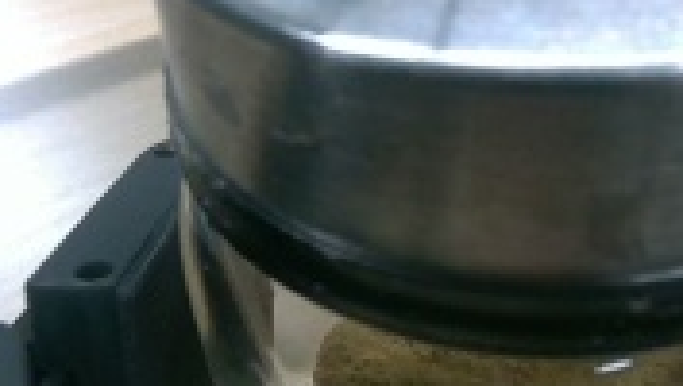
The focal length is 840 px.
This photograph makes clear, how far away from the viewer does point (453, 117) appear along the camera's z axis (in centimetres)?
4.6

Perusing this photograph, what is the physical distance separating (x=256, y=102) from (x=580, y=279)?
0.075 ft

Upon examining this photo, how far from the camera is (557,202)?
4.8cm

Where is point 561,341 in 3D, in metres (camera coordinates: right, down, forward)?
(0.014, 0.009, 0.054)

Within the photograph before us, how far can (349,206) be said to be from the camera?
5.3 cm

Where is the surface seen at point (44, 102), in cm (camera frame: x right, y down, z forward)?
(-13.1, -4.1, 38.5)

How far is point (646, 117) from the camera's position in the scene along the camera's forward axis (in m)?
0.045

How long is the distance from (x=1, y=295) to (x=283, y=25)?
10.81 inches

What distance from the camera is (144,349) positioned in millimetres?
75

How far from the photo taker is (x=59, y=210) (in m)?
0.329

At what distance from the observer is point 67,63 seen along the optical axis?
0.407 meters

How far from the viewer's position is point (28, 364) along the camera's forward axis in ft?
0.228

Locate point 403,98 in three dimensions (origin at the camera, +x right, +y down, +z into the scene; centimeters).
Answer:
(0.4, -0.5, 4.6)

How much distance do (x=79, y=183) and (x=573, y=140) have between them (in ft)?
1.037

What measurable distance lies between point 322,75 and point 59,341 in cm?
3.9

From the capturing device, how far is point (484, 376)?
0.188 ft

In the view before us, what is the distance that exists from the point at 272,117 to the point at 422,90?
11 millimetres
